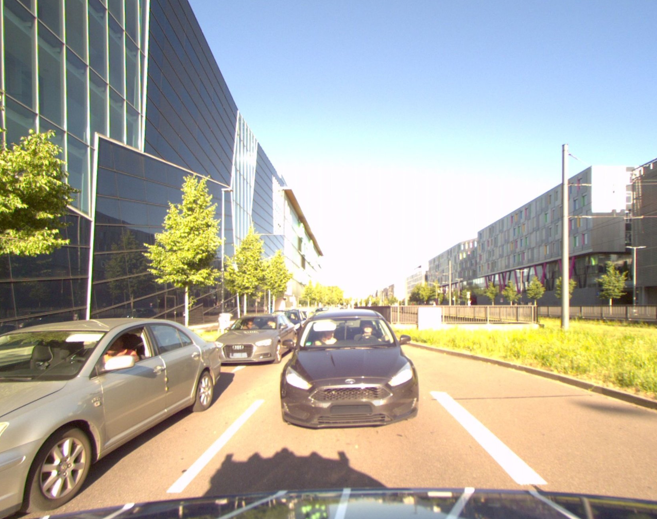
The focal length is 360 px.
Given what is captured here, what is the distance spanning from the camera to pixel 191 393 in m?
5.00

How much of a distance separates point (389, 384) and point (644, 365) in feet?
22.2

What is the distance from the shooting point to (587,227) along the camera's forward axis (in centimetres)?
6834

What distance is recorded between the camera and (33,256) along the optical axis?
767cm

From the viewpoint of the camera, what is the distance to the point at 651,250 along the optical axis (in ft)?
172

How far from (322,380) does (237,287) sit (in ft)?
76.7

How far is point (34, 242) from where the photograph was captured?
792 centimetres

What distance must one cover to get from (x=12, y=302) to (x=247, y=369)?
31.7ft

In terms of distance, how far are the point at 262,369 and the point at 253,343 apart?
926 mm

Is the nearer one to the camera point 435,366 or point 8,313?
point 435,366

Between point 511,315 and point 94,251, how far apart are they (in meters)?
23.4

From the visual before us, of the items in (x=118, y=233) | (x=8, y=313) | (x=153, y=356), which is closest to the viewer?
(x=153, y=356)

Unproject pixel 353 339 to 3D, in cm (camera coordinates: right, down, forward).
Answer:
(53, 164, 721)

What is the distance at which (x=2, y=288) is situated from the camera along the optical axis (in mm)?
13045

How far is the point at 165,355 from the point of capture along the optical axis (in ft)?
16.2

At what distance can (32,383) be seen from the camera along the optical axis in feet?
13.8

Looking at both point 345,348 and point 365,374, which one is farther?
point 345,348

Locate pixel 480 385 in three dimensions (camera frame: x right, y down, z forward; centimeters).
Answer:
(309, 256, 690)

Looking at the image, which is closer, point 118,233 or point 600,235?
point 118,233

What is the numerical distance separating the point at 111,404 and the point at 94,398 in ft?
0.60

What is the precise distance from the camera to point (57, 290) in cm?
1526

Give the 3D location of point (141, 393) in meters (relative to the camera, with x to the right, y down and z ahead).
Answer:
(-2.04, 1.48, 3.93)

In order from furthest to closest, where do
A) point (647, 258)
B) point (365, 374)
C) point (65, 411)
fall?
1. point (647, 258)
2. point (365, 374)
3. point (65, 411)
